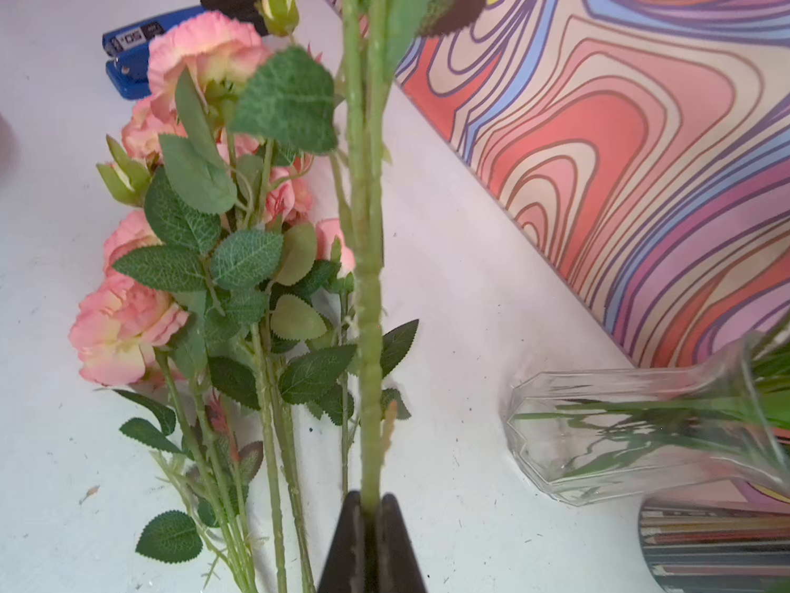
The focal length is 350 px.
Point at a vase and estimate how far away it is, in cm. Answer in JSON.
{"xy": [607, 432], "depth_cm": 27.1}
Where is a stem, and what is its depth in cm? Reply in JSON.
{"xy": [265, 390], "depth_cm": 22.4}
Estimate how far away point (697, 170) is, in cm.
35.5
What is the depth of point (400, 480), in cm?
28.3
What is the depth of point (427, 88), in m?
0.465
